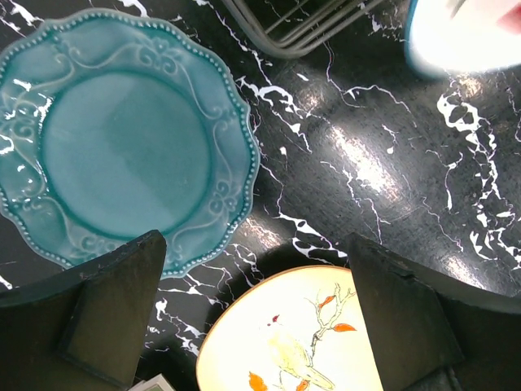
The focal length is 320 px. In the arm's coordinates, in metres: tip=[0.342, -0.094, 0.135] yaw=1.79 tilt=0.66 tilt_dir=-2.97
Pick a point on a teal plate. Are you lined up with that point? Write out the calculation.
Teal plate: at (127, 140)
Spot straight below the gripper: (254, 196)
Gap right in the image ≈ -0.100 m
Gap up in the image ≈ 0.042 m
Image right, in the arm's axes = (cos(yaw), sin(yaw)) = (cos(1.79), sin(1.79)) = (-0.217, 0.976)
Image up, in the arm's axes = (-sin(yaw), cos(yaw)) = (-0.976, -0.217)
Move = gap right × image right + gap up × image up = -0.100 × (-0.217, 0.976) + 0.042 × (-0.976, -0.217) = (-0.019, -0.107) m
Target = tip + move = (0.342, -0.094) + (-0.019, -0.107) = (0.323, -0.201) m
Length of the move = √((-0.019)² + (-0.107)²) = 0.109 m
Lined up (within 0.02 m)? 0.109 ≥ 0.02, so no
